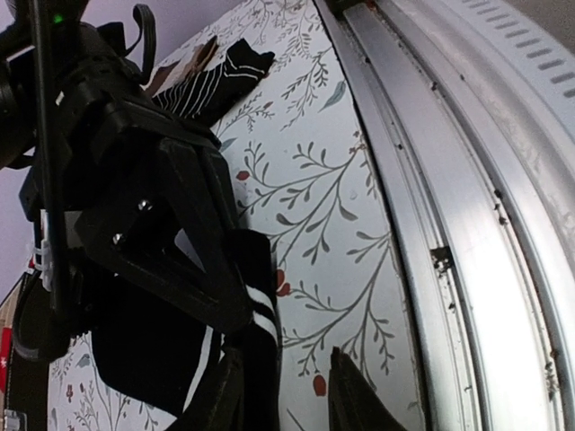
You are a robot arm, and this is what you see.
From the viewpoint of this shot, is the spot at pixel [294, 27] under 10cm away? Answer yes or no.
no
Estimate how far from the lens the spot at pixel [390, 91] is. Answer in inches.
I'd estimate 6.1in.
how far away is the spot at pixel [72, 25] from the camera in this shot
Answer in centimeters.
About 12.6cm from the camera.
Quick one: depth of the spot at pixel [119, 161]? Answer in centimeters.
It's 9.7cm away.
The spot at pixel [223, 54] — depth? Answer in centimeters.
I'd say 32.3cm.
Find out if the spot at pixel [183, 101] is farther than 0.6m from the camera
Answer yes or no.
no
